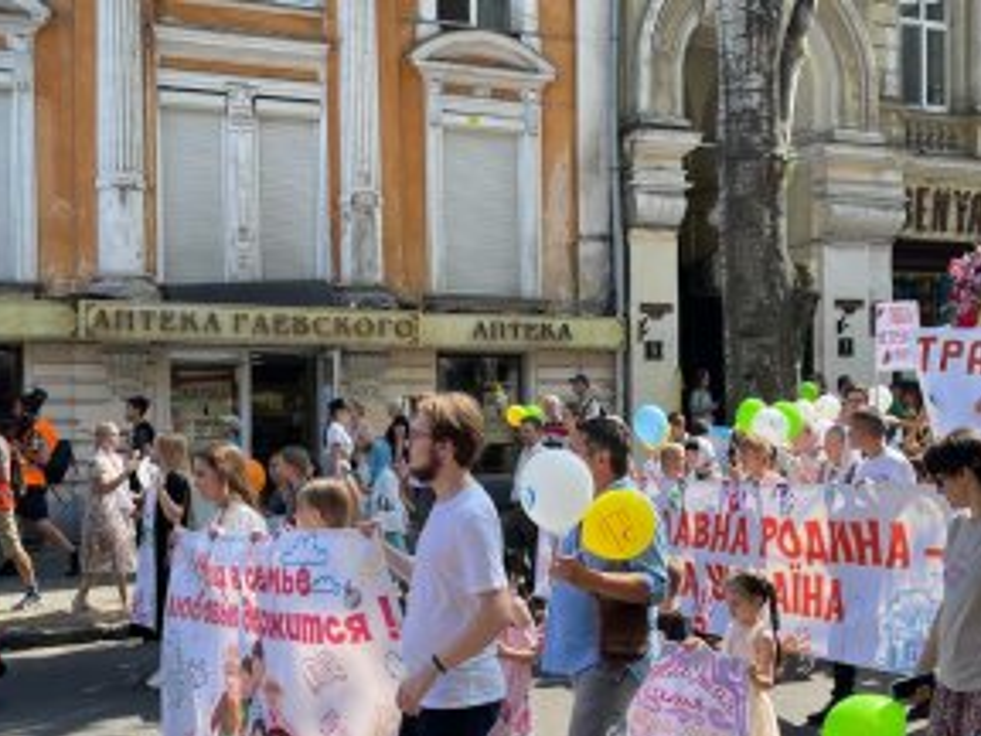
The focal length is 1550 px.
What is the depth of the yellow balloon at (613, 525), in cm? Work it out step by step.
Endpoints: (579, 525), (657, 525)
Real span ≈ 30.1 cm
Span in the image = 657 - 579 = 78 px
Distance = focal length × real span / span in the image = 1550 × 30.1 / 78 = 598.1 cm
